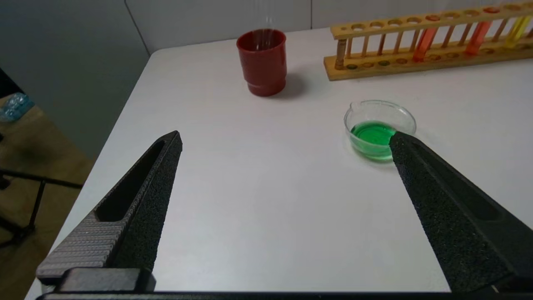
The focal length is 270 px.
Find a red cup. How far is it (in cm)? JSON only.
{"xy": [261, 43], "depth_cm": 47.6}
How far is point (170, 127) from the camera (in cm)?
45.1
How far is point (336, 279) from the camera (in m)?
0.267
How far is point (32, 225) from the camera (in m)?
1.240
